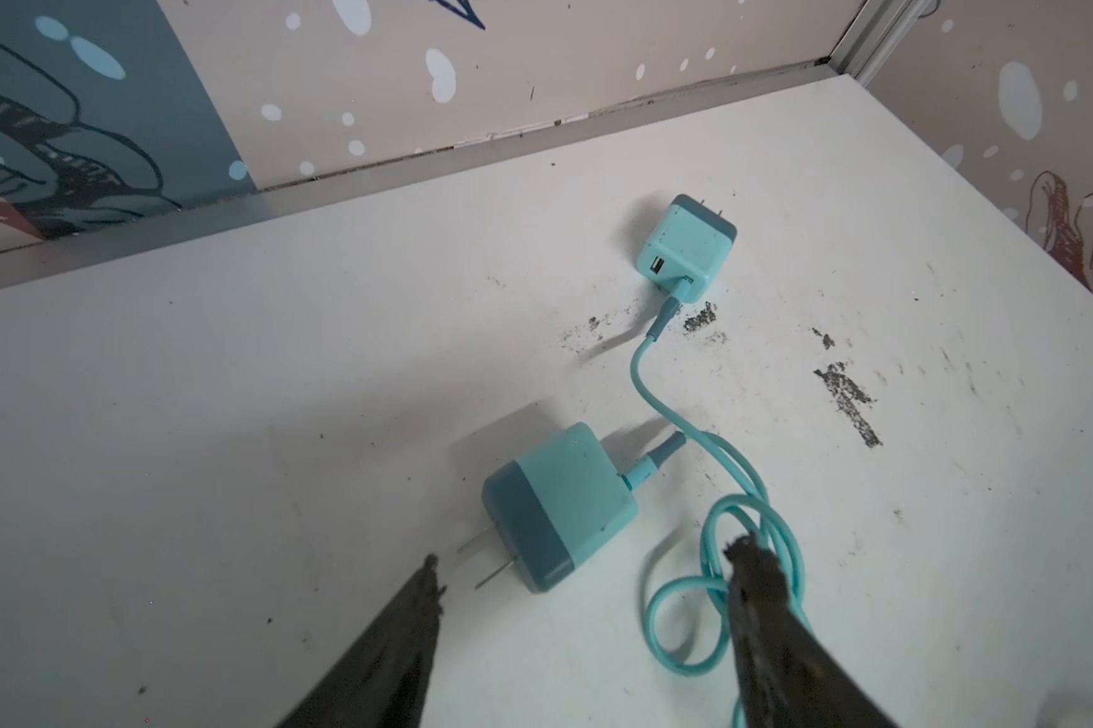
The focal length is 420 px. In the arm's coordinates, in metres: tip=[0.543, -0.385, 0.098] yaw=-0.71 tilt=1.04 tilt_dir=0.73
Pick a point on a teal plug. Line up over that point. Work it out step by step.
Teal plug: at (559, 506)
Where the gripper would land: (532, 604)
Offset right in the image ~ 0.005 m
Offset up in the image ~ 0.027 m
Image right, in the arm's axes = (cos(yaw), sin(yaw)) = (cos(-0.71), sin(-0.71)) = (0.758, -0.652)
Image up, in the arm's axes = (-sin(yaw), cos(yaw)) = (0.652, 0.758)
Move = offset right * image right + offset up * image up = 0.005 * (0.758, -0.652) + 0.027 * (0.652, 0.758) = (0.021, 0.017) m
Target = tip + move = (0.543, -0.385) + (0.021, 0.017) = (0.564, -0.368) m
Length of the move = sqrt(0.021**2 + 0.017**2) = 0.027 m
Already lined up (within 0.02 m)? 0.027 >= 0.02, so no
